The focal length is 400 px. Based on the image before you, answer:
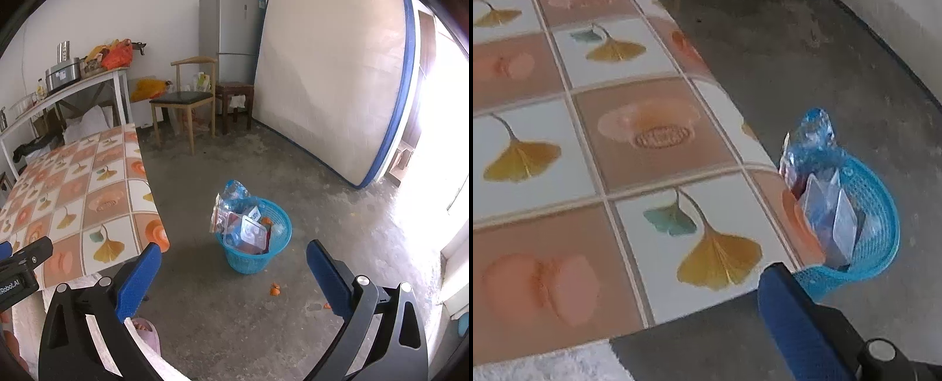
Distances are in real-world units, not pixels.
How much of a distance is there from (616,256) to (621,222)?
0.022 meters

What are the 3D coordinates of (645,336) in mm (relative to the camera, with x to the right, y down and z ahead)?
(-98, 254, 658)

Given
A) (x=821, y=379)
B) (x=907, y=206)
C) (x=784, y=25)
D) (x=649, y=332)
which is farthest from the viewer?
(x=784, y=25)

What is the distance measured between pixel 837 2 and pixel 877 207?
4.269 feet

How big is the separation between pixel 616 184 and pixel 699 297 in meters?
0.086

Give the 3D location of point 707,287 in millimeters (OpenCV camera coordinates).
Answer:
(2, 53, 216)

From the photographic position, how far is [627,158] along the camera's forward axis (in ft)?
0.834

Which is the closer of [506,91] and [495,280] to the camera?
[495,280]

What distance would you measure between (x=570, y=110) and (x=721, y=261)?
15.2 cm

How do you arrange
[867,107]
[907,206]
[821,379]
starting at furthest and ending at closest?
[867,107] > [907,206] > [821,379]

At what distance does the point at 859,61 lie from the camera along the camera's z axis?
4.431ft

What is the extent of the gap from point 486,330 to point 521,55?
0.776ft

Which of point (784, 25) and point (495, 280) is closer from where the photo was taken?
point (495, 280)

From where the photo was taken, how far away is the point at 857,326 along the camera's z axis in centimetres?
75.3

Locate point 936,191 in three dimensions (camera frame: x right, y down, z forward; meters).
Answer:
(0.685, 0.018, 1.035)

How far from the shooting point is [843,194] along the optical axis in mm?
581

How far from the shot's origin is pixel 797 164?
666 mm

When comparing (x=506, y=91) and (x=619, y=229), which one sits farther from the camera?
(x=506, y=91)

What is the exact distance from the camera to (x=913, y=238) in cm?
91.8

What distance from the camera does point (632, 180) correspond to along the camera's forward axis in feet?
0.802

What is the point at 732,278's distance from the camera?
0.729ft

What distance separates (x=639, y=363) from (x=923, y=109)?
1.242m

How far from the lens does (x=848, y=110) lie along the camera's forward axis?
1150mm
